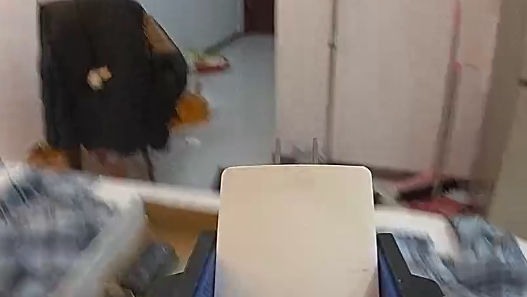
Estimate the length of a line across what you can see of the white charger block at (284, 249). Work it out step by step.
Real size ~ 4.4 cm
Opposite edges: (217, 249), (376, 249)
Size in pixels = 376 - 217 = 159 px
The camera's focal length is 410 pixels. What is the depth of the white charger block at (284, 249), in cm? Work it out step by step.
Distance = focal length * real size / size in pixels = 410 * 4.4 / 159 = 11.3 cm
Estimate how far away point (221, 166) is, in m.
2.016
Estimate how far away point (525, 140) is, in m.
1.162
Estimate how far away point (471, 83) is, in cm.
158.8
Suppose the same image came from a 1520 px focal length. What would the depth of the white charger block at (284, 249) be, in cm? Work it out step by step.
Distance = focal length * real size / size in pixels = 1520 * 4.4 / 159 = 42.1 cm
